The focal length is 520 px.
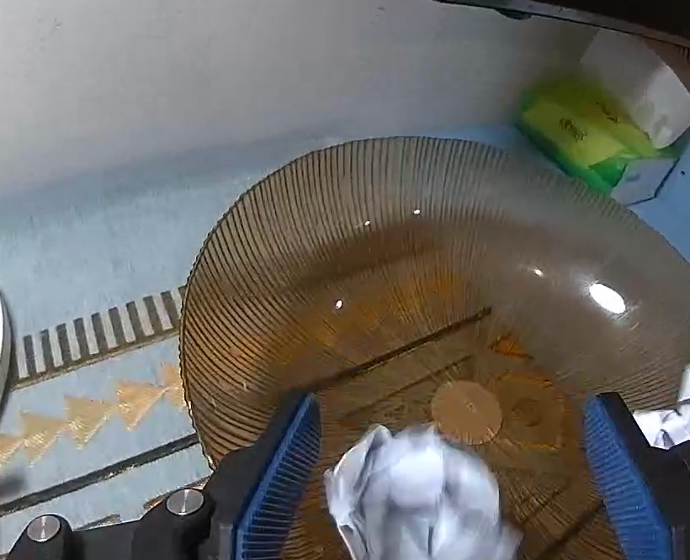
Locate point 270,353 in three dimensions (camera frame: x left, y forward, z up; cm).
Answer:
(3.5, 23.9, -3.4)

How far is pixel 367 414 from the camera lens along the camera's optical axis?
0.25m

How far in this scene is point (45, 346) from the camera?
24.2 centimetres

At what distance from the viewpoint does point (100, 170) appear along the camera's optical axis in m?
0.32

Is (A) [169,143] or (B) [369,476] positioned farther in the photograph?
(A) [169,143]

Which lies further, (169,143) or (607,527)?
(169,143)

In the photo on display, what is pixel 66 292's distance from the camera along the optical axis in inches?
10.48

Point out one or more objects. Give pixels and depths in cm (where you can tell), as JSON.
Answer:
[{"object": "ribbed amber glass plate", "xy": [286, 245]}, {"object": "crumpled white paper ball", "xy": [421, 514], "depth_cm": 13.7}]

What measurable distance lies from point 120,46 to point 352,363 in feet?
0.75

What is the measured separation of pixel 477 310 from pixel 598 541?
15.4cm

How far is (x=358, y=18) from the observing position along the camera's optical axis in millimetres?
333

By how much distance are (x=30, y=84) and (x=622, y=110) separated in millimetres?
484

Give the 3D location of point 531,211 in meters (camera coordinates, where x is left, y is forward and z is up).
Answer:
(-0.114, 0.303, 0.043)

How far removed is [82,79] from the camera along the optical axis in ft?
0.88

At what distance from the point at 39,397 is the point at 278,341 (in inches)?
5.04

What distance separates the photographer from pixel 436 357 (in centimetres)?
27.7

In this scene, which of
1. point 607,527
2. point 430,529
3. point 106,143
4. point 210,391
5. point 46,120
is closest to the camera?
point 430,529

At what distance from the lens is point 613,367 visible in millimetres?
269
